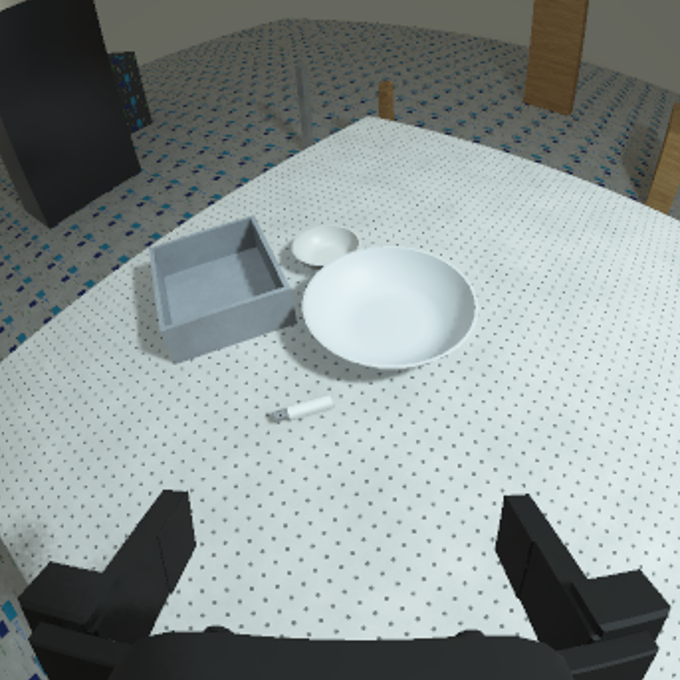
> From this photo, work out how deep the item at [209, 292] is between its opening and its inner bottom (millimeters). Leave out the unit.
43
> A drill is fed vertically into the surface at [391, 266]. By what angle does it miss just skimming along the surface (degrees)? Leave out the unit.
44
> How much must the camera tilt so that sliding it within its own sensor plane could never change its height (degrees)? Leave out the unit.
42
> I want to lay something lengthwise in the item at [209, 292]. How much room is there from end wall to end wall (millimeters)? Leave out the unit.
137
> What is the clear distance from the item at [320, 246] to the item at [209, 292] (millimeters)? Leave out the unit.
26
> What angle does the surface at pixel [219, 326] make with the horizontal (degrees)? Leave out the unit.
90
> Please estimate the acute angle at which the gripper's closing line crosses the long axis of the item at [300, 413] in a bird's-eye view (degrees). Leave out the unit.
19
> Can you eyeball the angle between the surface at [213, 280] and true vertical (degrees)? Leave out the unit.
90
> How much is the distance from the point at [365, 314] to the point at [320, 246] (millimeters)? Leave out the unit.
127
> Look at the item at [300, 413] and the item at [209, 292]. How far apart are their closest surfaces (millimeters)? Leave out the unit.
99
